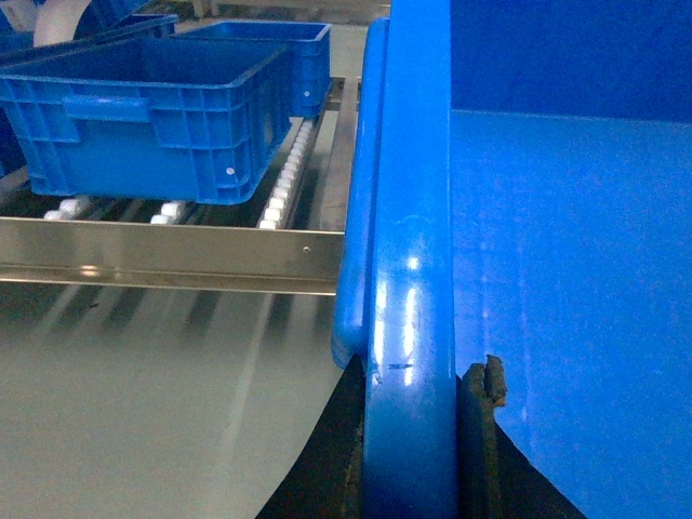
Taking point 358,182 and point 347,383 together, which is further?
point 358,182

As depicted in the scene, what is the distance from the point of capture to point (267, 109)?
741 mm

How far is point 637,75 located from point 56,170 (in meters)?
0.671

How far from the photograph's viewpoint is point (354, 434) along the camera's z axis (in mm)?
69

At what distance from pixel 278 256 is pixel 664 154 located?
1.368ft

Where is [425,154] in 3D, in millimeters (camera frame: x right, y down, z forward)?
(14, -23, 89)

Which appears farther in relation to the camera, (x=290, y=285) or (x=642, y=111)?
(x=290, y=285)

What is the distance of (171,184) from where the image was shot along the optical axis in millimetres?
606

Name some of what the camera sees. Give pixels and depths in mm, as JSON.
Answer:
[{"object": "roller shelf", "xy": [174, 254], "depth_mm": 562}]

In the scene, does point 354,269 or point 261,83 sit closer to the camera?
point 354,269

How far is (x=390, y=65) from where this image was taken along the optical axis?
10.3 cm

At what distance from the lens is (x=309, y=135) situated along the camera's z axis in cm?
94.2

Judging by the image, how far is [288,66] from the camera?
34.92 inches

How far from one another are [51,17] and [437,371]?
109.8cm

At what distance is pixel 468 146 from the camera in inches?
11.99

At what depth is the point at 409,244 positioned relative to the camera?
0.283 ft

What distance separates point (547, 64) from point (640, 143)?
0.274 ft

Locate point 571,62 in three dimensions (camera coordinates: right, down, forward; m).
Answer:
(0.135, -0.129, 0.270)
